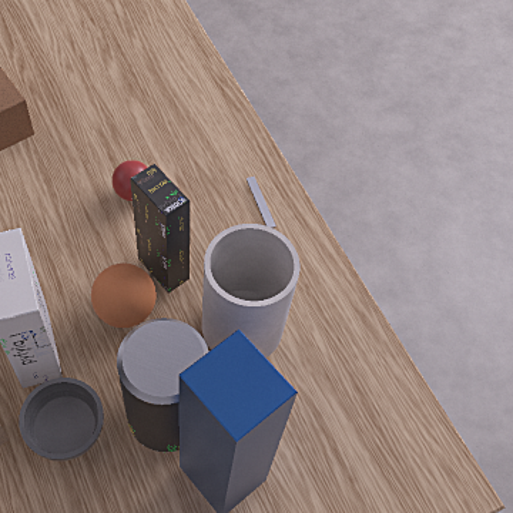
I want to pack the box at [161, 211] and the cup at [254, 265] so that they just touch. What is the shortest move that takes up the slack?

30 mm

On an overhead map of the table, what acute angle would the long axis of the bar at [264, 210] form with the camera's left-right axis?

70°

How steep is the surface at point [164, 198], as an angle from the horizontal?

1°

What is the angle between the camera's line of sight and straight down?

31°

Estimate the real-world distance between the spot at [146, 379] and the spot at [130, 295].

125 mm

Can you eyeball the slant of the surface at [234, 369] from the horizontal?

0°

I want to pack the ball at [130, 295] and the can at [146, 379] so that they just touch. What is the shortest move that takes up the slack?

44 mm

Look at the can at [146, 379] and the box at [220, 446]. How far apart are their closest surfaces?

8 mm

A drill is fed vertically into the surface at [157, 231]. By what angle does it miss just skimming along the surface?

0°

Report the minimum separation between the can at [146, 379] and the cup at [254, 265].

36 mm

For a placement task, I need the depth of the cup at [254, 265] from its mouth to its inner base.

104 mm

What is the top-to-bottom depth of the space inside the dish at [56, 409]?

21 mm

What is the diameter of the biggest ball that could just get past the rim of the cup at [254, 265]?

65 mm

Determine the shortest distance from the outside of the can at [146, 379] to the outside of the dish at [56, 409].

18 mm

